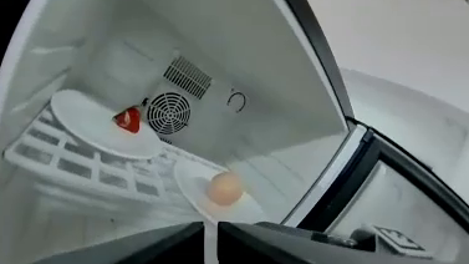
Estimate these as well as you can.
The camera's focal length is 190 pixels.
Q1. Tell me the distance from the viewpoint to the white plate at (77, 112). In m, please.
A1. ~0.189 metres

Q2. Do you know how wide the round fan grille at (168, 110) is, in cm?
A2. ~7.6 centimetres

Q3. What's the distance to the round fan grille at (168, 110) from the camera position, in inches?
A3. ~12.6 inches

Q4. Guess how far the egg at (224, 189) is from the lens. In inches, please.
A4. ~8.9 inches

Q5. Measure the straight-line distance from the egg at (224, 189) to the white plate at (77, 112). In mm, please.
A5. ~197 millimetres

